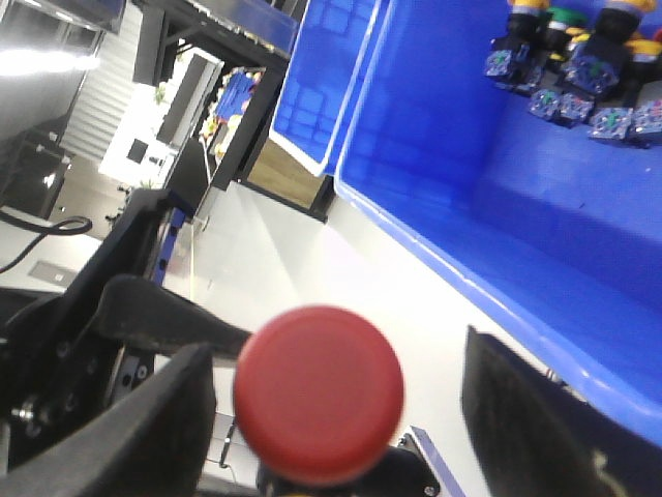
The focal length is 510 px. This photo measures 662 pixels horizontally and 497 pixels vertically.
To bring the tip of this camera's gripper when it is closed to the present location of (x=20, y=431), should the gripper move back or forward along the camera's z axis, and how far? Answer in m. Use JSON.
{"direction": "forward", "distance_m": 0.045}

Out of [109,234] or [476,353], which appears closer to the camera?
[476,353]

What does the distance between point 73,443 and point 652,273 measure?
0.385 m

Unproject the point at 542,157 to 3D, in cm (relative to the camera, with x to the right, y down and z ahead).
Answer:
(20.3, -7.4, 48.5)

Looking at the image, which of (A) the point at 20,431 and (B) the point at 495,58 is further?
(B) the point at 495,58

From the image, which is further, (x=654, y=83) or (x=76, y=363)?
(x=654, y=83)

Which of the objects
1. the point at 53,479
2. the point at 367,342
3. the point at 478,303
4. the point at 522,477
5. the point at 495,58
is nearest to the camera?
the point at 53,479

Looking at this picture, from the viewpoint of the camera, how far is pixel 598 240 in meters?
0.406

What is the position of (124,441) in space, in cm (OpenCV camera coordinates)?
(-3.0, 3.0, 7.5)

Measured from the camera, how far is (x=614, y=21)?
375mm

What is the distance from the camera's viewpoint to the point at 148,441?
0.264 feet

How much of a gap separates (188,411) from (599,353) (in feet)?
0.567

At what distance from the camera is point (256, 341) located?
115mm

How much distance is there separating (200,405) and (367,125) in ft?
1.472

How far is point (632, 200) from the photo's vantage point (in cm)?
38.8

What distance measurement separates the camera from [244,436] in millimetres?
107

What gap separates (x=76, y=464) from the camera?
0.070m

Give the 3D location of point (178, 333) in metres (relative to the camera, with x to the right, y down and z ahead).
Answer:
(-0.049, 0.032, 0.168)

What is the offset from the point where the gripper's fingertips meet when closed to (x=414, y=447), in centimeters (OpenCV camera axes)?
(9.1, 19.8, 44.1)

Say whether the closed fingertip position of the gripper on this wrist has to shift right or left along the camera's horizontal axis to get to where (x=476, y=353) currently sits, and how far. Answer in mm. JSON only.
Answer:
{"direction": "right", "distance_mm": 28}

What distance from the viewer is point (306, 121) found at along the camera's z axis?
98.1cm

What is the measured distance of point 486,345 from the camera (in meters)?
0.105

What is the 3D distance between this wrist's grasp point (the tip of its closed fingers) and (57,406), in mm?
107

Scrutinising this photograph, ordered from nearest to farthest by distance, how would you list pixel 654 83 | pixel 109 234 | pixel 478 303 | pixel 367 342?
1. pixel 367 342
2. pixel 109 234
3. pixel 478 303
4. pixel 654 83

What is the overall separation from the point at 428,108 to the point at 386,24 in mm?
94

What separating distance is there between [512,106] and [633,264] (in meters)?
0.232

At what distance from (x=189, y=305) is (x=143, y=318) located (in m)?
0.016
